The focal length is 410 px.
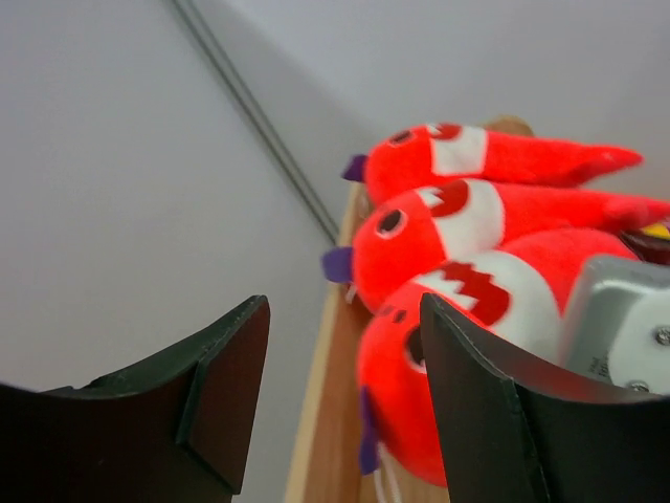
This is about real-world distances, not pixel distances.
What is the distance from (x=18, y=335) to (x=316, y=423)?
0.814ft

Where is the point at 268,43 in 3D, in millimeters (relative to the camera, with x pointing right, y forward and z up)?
(-118, 668, 343)

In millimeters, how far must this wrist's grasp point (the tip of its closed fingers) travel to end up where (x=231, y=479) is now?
67

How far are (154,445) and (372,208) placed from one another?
1.190 feet

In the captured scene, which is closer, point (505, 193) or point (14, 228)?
point (505, 193)

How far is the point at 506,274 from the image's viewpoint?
0.20 m

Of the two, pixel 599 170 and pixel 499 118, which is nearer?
pixel 599 170

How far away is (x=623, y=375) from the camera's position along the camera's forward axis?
0.12m

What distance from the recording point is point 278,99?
722 mm

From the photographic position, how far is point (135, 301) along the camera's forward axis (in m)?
0.42

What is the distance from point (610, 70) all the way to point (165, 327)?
2.437 ft

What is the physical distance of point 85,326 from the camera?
14.28 inches

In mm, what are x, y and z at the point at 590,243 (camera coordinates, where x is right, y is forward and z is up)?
(143, 231, 5)

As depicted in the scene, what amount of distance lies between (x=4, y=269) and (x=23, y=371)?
8.2cm

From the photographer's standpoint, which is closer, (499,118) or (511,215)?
(511,215)

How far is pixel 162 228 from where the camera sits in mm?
480

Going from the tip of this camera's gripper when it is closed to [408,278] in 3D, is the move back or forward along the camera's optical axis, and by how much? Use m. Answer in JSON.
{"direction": "forward", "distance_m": 0.120}

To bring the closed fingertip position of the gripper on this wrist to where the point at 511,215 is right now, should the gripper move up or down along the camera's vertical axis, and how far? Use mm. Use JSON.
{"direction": "up", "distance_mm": 45}

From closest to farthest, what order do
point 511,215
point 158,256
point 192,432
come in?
point 192,432 → point 511,215 → point 158,256

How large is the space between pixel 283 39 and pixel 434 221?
52.8 centimetres

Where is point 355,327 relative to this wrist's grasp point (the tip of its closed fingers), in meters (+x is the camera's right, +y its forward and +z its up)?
(0.011, 0.183, -0.042)

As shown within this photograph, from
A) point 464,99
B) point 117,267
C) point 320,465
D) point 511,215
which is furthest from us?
point 464,99

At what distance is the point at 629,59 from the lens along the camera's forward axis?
626 mm

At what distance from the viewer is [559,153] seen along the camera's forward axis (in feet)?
1.10

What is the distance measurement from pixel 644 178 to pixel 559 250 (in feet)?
2.23

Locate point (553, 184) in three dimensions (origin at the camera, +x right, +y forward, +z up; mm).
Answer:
(174, 332, 55)

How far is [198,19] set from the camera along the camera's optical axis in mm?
646
